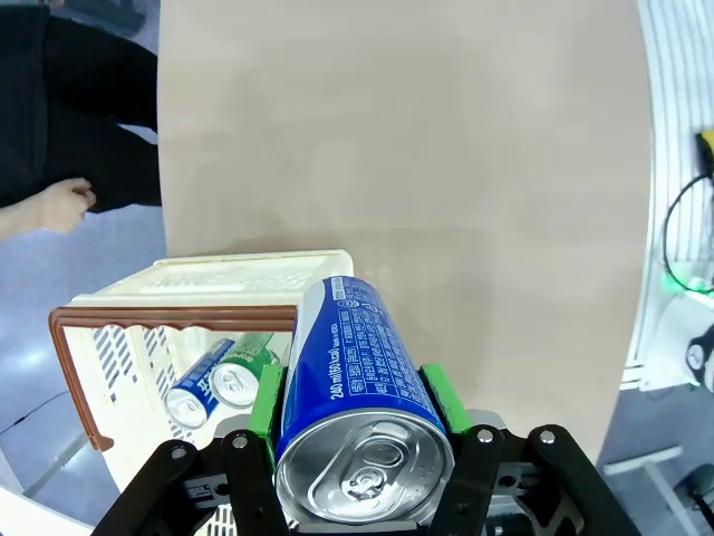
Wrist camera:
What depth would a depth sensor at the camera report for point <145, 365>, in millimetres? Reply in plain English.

Measured from the camera, point <145, 365> is 423 millimeters away.

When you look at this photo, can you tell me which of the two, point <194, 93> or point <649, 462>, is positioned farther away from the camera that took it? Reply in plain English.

Of point <194, 93> and point <649, 462>, the more distant from the viewpoint is point <649, 462>.

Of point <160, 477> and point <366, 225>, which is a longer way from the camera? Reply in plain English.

Between point <160, 477> and point <366, 225>, the object deeper in the scene is point <366, 225>.

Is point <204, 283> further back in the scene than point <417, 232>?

no

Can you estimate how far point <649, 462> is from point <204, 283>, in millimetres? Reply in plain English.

Measured in 3D, the distance from point <204, 283> to point <649, 462> is 2145 millimeters.

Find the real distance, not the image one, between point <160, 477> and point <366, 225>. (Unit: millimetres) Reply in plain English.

The straight-line distance between point <160, 477> and point <366, 225> is 376 millimeters.

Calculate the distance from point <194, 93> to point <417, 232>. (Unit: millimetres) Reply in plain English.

The distance of point <194, 93> from point <417, 232> is about 308 millimeters.

